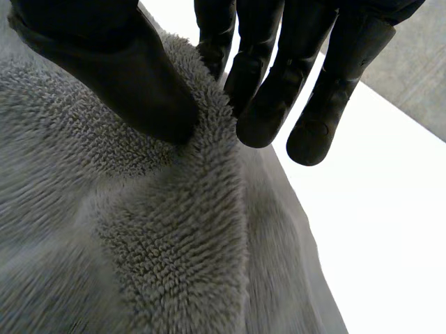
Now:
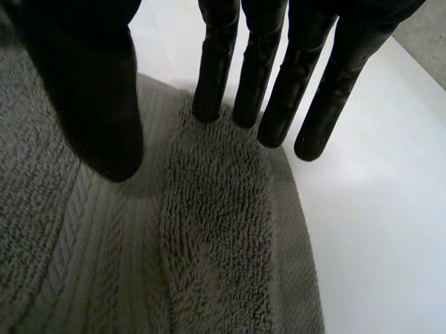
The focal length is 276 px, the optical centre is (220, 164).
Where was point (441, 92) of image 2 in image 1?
[366, 88]
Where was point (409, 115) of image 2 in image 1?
[348, 115]
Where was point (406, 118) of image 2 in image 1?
[347, 118]
